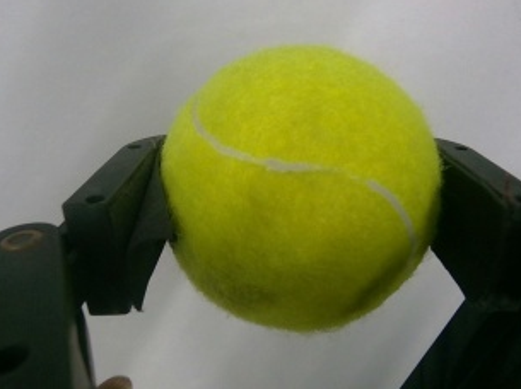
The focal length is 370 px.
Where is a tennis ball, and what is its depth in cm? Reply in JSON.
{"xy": [301, 166], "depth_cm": 6.4}
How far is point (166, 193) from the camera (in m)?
0.080
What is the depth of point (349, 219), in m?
0.066
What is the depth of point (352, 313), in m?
0.077
